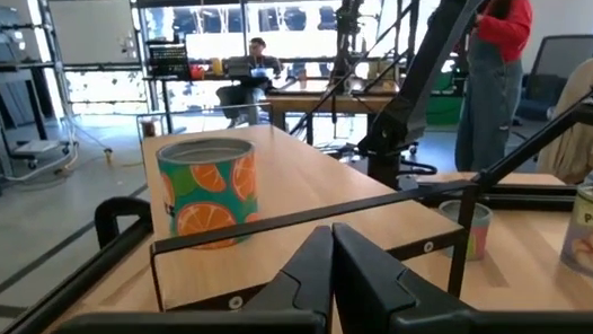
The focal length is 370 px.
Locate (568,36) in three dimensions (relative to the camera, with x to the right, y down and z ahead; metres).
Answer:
(2.376, -1.136, 3.186)

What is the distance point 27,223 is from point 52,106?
90.59 inches

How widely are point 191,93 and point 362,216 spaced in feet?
12.622

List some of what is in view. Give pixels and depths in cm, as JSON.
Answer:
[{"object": "orange-patterned can", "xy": [208, 190], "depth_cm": 22.0}]

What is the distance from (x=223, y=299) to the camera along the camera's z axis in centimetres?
18.9

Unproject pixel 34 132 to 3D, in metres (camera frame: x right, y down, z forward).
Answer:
(-2.793, -0.366, 3.854)

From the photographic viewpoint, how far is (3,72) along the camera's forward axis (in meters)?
3.432

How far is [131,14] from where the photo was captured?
3970 mm

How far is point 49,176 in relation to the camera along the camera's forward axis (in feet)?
10.746

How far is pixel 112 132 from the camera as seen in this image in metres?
4.322

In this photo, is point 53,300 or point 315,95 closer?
point 53,300

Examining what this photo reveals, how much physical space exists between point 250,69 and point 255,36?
690 mm

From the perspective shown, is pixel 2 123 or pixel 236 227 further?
pixel 2 123

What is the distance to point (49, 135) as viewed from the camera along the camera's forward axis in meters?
3.937

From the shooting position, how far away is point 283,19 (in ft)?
13.415

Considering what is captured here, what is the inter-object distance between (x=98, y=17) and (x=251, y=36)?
65.72 inches

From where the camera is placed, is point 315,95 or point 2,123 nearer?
point 315,95

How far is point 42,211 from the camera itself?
100.62 inches
